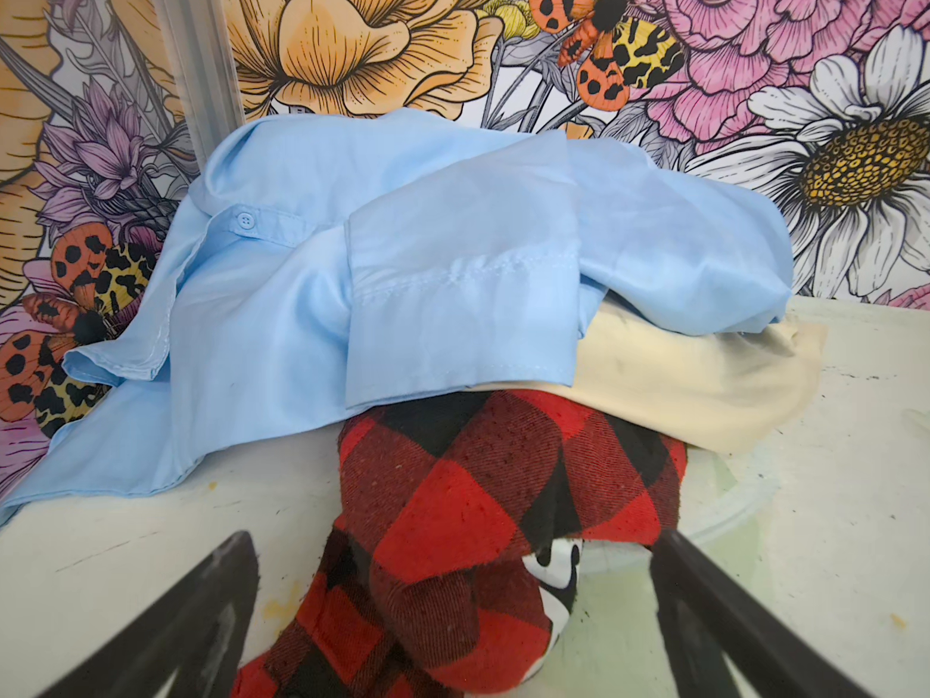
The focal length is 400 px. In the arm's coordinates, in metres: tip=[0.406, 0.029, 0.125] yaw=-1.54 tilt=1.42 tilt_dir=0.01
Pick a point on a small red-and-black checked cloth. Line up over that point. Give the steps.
Small red-and-black checked cloth: at (472, 475)
Going straight down, the gripper lands at: (441, 649)
Gap right in the image ≈ 0.009 m
Gap up in the image ≈ 0.043 m
Image right, in the arm's axes = (cos(yaw), sin(yaw)) = (cos(-1.54), sin(-1.54)) = (0.031, -1.000)
Image up, in the arm's axes = (-sin(yaw), cos(yaw)) = (1.000, 0.031)
Move = gap right × image right + gap up × image up = 0.009 × (0.031, -1.000) + 0.043 × (1.000, 0.031) = (0.043, -0.008) m
Goal = tip + move = (0.406, 0.029) + (0.043, -0.008) = (0.449, 0.021) m
Length of the move = √(0.043² + (-0.008)²) = 0.044 m
Lined up before moving (within 0.02 m)? 0.044 ≥ 0.02, so no
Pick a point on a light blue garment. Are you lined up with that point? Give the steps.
Light blue garment: at (397, 257)
Going straight down, the gripper lands at: (441, 649)
Gap right in the image ≈ -0.027 m
Gap up in the image ≈ 0.129 m
Image right, in the arm's axes = (cos(yaw), sin(yaw)) = (cos(-1.54), sin(-1.54)) = (0.031, -1.000)
Image up, in the arm's axes = (-sin(yaw), cos(yaw)) = (1.000, 0.031)
Move = gap right × image right + gap up × image up = -0.027 × (0.031, -1.000) + 0.129 × (1.000, 0.031) = (0.128, 0.031) m
Goal = tip + move = (0.406, 0.029) + (0.128, 0.031) = (0.534, 0.060) m
Length of the move = √(0.128² + 0.031²) = 0.132 m
Lined up (within 0.02 m)? 0.132 ≥ 0.02, so no
